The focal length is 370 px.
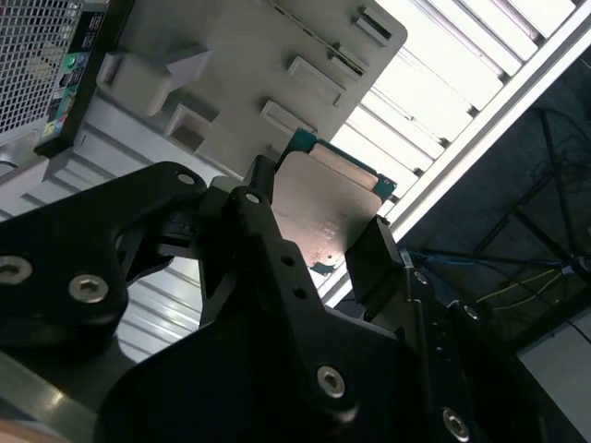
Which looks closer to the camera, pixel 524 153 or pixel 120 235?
pixel 120 235

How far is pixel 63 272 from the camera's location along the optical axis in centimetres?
6.2

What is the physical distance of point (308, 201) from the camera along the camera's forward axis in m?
0.140

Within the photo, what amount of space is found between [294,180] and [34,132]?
0.965 feet

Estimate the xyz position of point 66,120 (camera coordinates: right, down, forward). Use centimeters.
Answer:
(-22.2, -9.7, 35.4)

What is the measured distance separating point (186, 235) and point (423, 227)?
4.456ft

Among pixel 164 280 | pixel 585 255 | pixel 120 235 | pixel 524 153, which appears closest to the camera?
pixel 120 235

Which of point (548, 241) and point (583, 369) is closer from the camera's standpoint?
point (583, 369)

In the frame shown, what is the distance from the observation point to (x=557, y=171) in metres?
1.134

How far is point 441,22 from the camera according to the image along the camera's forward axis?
32.8 centimetres

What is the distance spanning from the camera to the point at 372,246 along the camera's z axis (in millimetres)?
138

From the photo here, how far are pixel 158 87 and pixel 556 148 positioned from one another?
1393 mm

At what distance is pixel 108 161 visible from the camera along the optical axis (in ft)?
1.294

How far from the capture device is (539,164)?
48.78 inches

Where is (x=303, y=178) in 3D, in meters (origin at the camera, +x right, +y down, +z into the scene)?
(0.003, -0.015, 0.135)

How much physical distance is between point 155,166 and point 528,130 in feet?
4.515

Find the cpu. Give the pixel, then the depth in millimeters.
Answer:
(322, 207), 141 millimeters

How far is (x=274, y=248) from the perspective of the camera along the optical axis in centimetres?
8.6
